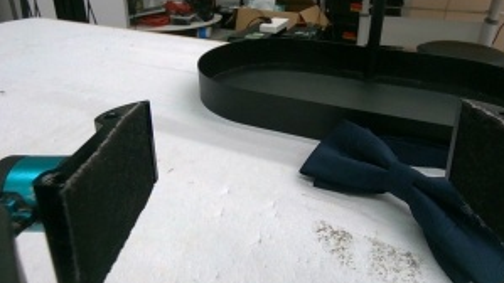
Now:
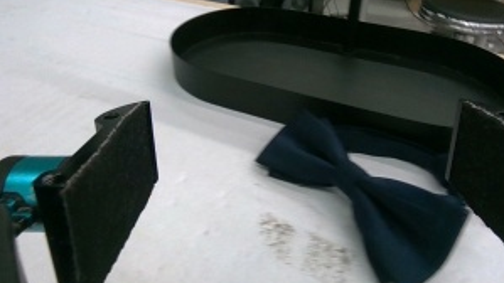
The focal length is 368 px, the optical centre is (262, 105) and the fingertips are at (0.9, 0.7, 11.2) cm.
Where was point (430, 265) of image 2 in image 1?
out of view
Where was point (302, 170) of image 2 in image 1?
[352, 177]
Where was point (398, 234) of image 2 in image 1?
[468, 232]
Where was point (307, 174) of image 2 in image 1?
[357, 180]
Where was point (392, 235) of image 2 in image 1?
[461, 233]
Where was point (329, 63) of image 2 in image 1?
[353, 86]
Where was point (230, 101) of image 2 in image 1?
[262, 121]
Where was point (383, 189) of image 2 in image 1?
[443, 187]
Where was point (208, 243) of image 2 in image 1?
[264, 251]
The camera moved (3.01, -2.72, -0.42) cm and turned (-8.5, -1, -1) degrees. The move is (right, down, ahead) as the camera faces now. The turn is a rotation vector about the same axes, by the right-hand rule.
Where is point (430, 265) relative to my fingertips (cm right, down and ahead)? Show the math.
Match in image 1: out of view, so can't triangulate
Depth ~ 16.2 cm
Right of the camera = (x - centre x) * depth / focal length = (430 - 262) * 16.2 / 368 = 7.4 cm
Down from the camera = (y - centre y) * depth / focal length = (265 - 105) * 16.2 / 368 = 7.0 cm
Offset = (right, down, depth) - fingertips = (7.4, 7.0, 16.2) - (0.9, 0.7, 11.2) = (6.5, 6.3, 5.0) cm
Would the fingertips close on that exact spot? no
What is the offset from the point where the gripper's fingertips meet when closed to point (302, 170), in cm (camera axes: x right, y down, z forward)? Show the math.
Match in image 1: (352, 177)
Lens distortion: small
With the camera's turn undone = (352, 177) rotated by (8.5, 1, 1) degrees = (356, 123)
Parallax in x = 356 - 302 = 54 px
Pixels from centre = 356 - 262 = 94 px
Depth = (focal length * move right - pixels from centre * move ahead) / parallax = (368 * 3.01 - 94 * (-0.42)) / 54 = (1107.68 - (-39.48)) / 54 = 1147.16 / 54 = 21.2 cm
Right of the camera = (x - centre x) * depth / focal length = (302 - 262) * 21.2 / 368 = 2.3 cm
Down from the camera = (y - centre y) * depth / focal length = (170 - 105) * 21.2 / 368 = 3.7 cm
Offset = (right, down, depth) - fingertips = (2.3, 3.7, 21.2) - (0.9, 0.7, 11.2) = (1.4, 3.0, 10.0) cm
Would the fingertips close on that exact spot? no
